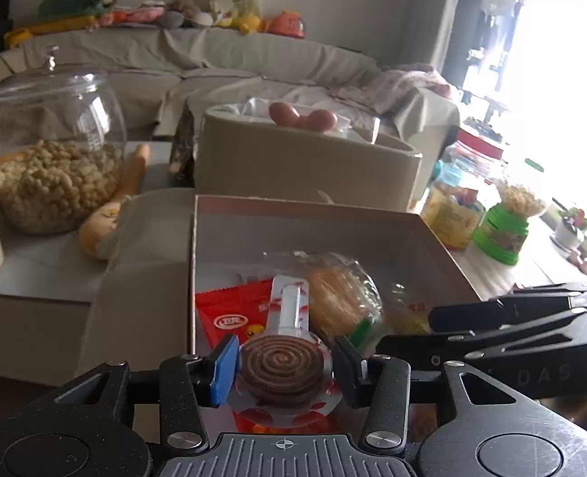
Operator: Camera-to-spiral lollipop at [279, 369] range? Report lengths in centimetres. No need to be exact. Write numbers in words.
Robot: thirteen centimetres
Operator: How far back from the lens is the spot at [528, 102]? Report lengths in centimetres. No need to be exact. Write numbers in words.
Robot: two hundred fifty centimetres
Operator: The spot at [221, 6] from the spiral lollipop at [279, 369], distance? Report lengths in centimetres. No need to be exact. Write numbers in words.
Robot: two hundred three centimetres
Operator: what is distance of the spot at [71, 89] to the camera
Report lengths in centimetres. No need to be exact. Write numbers in words.
Robot: forty centimetres
Operator: how much further is the spot at [139, 169] than the spot at [38, 339] from the cam
Report lengths in centimetres. No need to be exact. Write numbers in words.
Robot: twenty-six centimetres
Operator: Camera distance of the spot at [394, 247]? Report lengths in centimetres. No need to be exact. Write numbers in words.
Robot: thirty centimetres
